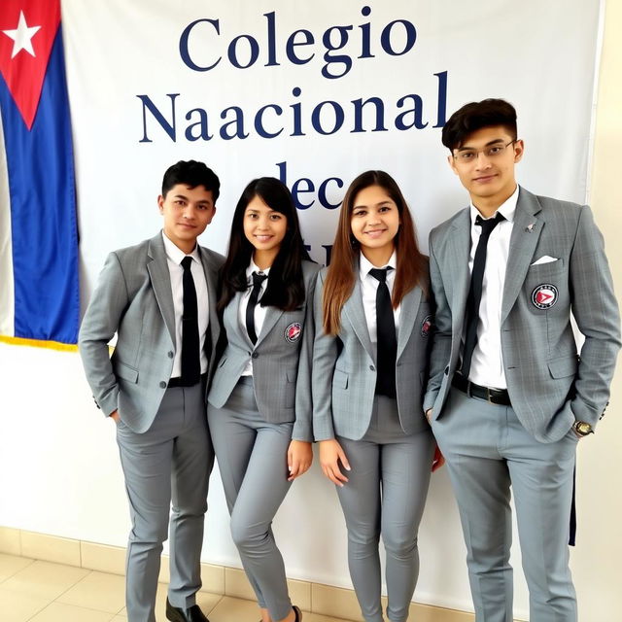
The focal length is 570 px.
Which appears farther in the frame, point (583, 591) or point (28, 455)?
point (28, 455)

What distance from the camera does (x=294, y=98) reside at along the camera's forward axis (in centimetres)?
227

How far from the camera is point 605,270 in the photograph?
1.66 metres

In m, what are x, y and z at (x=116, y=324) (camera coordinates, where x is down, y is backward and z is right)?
(0.05, -2.05, -0.70)

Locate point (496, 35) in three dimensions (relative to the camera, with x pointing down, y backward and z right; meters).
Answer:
(-0.98, -2.01, 0.66)

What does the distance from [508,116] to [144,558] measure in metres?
2.01

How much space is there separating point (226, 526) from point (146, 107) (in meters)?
1.91

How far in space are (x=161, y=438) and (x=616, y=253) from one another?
177 cm

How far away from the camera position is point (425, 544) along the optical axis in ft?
7.81

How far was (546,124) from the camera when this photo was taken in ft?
6.57

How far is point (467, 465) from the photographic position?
1836mm

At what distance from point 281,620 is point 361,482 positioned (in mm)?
687

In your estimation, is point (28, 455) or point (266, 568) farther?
point (28, 455)

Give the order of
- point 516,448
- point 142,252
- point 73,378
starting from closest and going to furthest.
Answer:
point 516,448 → point 142,252 → point 73,378

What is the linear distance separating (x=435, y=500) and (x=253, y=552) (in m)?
0.78

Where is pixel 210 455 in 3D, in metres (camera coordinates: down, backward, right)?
(0.58, -2.28, -0.40)

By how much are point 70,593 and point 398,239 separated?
88.5 inches

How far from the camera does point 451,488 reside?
2.31m

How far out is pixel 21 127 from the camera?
8.47 feet

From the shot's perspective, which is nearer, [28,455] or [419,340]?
[419,340]

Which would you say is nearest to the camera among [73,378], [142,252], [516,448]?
[516,448]

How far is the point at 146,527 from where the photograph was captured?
2.15m

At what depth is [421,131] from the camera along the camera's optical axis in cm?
215
